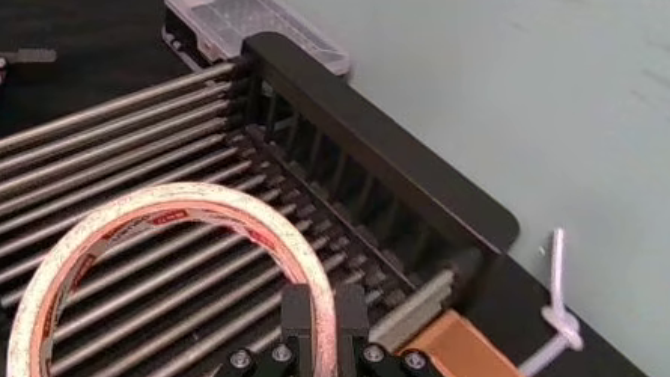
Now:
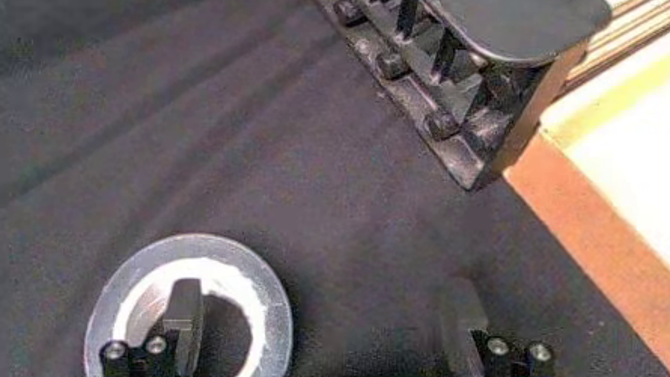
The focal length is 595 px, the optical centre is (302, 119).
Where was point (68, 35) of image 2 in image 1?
out of view
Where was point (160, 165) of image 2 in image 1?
out of view
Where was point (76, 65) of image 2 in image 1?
out of view
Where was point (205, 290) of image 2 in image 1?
out of view
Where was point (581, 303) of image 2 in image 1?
out of view
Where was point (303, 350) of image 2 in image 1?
out of view
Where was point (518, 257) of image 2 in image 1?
out of view
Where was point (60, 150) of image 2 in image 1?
out of view
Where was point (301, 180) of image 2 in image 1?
out of view
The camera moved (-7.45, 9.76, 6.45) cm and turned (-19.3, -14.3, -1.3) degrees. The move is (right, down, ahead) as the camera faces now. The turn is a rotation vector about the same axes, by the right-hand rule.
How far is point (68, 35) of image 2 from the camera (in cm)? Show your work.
Same point in image 1: out of view, so can't triangulate
Depth by eye ≈ 26.0 cm
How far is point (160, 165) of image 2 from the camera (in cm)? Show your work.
Same point in image 1: out of view, so can't triangulate
Depth by eye ≈ 22.6 cm
